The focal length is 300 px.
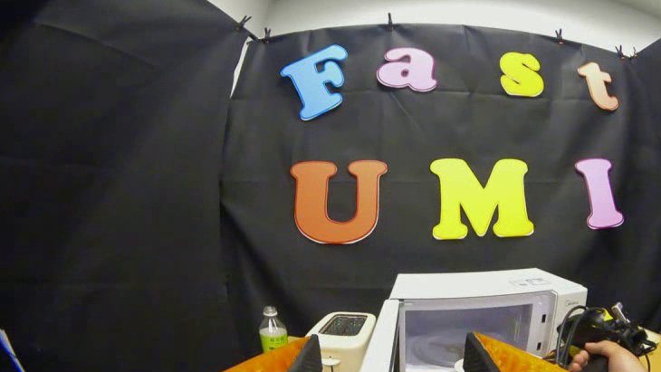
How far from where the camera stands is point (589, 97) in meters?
0.77

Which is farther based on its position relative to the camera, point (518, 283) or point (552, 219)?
point (552, 219)

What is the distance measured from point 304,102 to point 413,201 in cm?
56.6

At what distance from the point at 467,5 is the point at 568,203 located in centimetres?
110.2

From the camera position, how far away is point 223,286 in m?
0.90

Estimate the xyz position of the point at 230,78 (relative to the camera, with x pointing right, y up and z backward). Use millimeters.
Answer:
(-419, 482, -1035)

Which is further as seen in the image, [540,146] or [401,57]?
[401,57]

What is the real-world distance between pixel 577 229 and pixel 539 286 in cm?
46.4

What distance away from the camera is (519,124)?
852 millimetres

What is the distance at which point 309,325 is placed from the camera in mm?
860

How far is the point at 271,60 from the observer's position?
1.11 metres

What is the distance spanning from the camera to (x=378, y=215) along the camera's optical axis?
0.89 m

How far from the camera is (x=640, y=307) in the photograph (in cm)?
50.9

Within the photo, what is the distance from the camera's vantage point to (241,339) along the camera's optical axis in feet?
2.94

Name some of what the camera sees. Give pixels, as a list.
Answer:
- microwave oven [492, 319]

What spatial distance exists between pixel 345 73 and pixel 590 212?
3.489ft

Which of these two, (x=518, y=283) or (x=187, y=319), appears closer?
(x=518, y=283)

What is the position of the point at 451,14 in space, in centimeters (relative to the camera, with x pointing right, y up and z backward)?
(46.5, 90.2, -100.4)
